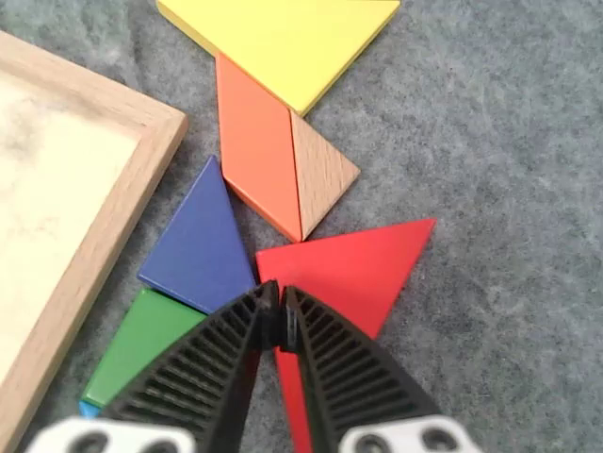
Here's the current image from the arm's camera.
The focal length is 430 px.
Operator: Let me know the depth of the surface at (114,232).
A. 0.020 m
B. 0.037 m
C. 0.135 m
D. 0.071 m
Robot: C.
Operator: Need the camera-distance difference: the surface at (122,238) minus the surface at (180,368).
A. 0.022 m
B. 0.042 m
Robot: B.
Operator: If you measured from the camera, would the surface at (14,90) or the surface at (353,423) be closer?
A. the surface at (14,90)
B. the surface at (353,423)
Robot: B.
Operator: I'd like the distance from the camera to the surface at (572,364).
A. 0.271 m
B. 0.159 m
Robot: B.
Operator: Can you tell how far the surface at (147,186) is from the camera?
A. 0.139 m
B. 0.014 m
C. 0.030 m
D. 0.064 m
Robot: A.
